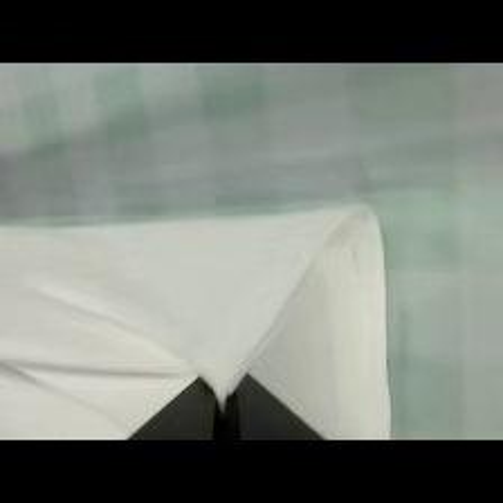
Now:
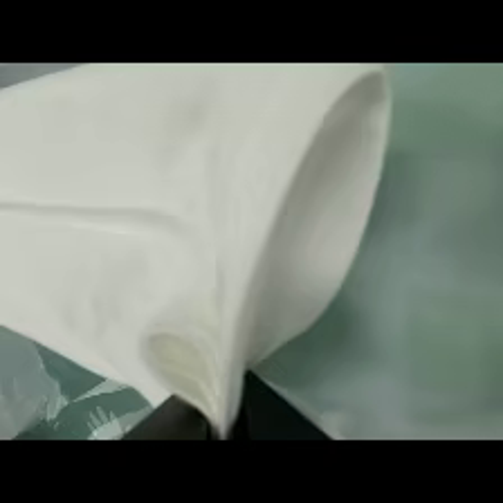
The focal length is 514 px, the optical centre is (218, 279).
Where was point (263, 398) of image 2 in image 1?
on the gripper
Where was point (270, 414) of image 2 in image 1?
on the gripper
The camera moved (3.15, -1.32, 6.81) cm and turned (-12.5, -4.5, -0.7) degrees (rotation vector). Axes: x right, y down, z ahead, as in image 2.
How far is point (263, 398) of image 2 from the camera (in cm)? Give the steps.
In image 1: it moves with the camera, so can't triangulate
Depth by eye ≈ 16.1 cm
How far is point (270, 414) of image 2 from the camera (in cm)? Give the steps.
In image 1: it moves with the camera, so can't triangulate
Depth by eye ≈ 14.8 cm
